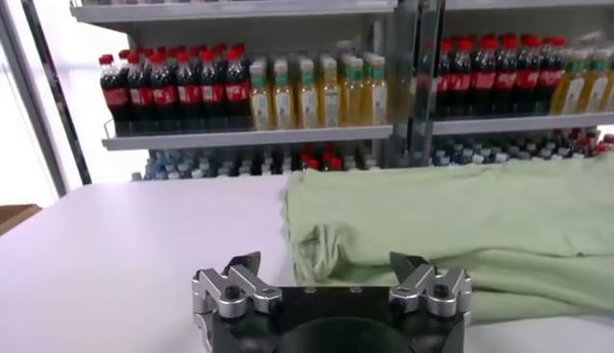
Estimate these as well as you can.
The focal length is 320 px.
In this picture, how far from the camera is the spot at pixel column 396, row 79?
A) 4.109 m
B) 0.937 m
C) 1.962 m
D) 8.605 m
B

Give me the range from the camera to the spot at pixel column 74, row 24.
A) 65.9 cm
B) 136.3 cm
B

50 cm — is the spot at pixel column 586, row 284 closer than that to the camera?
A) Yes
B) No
A

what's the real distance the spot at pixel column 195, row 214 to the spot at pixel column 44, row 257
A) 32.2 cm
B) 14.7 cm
B

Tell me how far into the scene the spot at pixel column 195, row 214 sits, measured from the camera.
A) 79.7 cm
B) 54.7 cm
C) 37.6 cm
C

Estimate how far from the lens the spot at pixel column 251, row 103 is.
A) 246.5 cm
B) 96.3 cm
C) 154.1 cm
B

